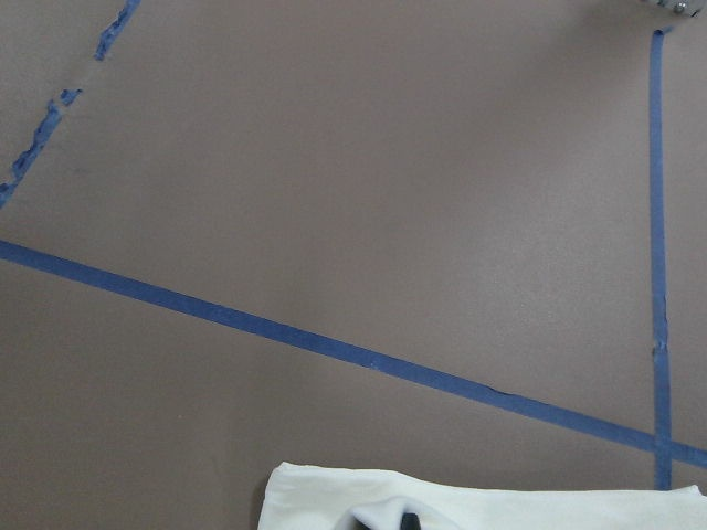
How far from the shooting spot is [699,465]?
0.279 metres

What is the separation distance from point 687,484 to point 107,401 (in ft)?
1.002

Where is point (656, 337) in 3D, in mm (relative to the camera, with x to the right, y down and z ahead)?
(182, 42, 309)

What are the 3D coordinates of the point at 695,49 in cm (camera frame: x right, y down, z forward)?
(28.9, -18.5, 43.2)

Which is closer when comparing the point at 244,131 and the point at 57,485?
the point at 57,485

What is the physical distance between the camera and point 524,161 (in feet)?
1.156

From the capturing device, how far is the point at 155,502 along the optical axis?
0.240 m

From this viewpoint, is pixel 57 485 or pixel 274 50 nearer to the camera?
pixel 57 485

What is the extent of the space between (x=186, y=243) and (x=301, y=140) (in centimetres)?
10.2

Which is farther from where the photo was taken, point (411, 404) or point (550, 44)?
point (550, 44)

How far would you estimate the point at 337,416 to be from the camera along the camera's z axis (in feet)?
0.874

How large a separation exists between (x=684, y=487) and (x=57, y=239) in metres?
0.367

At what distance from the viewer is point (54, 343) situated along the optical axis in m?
0.264

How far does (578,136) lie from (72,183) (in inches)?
13.29

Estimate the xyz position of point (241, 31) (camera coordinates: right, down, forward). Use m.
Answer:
(-0.081, -0.171, 0.370)

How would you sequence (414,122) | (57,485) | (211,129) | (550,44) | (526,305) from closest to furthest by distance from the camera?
(57,485)
(526,305)
(211,129)
(414,122)
(550,44)

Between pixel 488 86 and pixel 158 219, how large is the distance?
25.1 centimetres

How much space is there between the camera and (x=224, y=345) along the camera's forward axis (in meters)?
0.276

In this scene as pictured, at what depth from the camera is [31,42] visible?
13.46 inches

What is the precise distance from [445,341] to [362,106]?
0.571 ft

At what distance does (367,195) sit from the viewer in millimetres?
325

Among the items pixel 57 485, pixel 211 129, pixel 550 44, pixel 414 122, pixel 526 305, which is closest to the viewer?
pixel 57 485

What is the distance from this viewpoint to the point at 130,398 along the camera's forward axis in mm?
258
